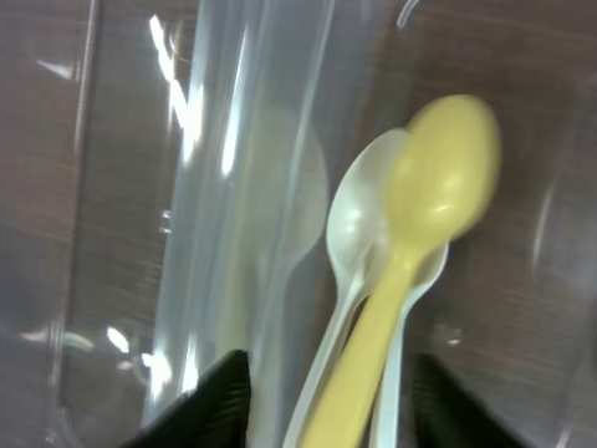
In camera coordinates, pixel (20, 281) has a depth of 231 millimeters.
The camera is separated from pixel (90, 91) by 206 millimeters.
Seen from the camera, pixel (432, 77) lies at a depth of 160 millimeters.
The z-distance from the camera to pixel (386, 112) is 167 millimeters.
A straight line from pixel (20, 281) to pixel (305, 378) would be 165 millimeters long.
